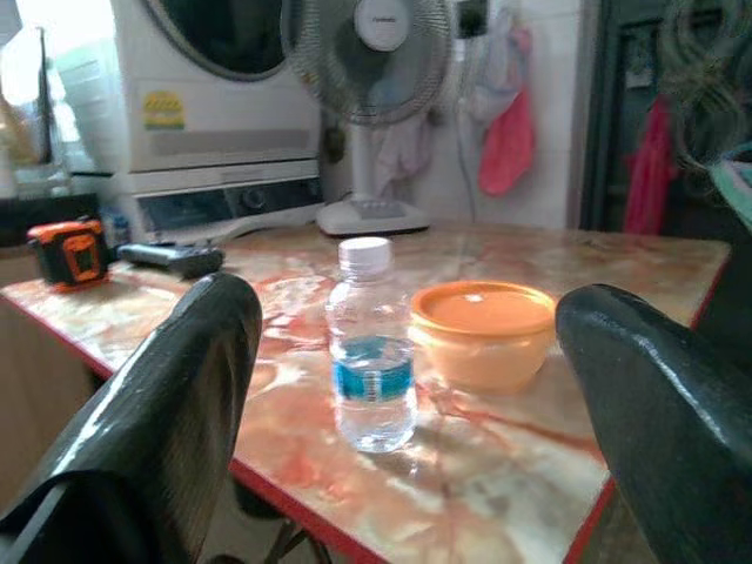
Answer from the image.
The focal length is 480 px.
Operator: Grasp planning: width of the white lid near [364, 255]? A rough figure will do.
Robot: Around 3 centimetres.
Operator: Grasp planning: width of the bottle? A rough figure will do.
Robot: Around 5 centimetres.
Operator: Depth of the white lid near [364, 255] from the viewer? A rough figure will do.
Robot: Around 30 centimetres.
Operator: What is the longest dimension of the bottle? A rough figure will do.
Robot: Around 14 centimetres.
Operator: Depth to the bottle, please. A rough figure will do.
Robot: Around 30 centimetres.
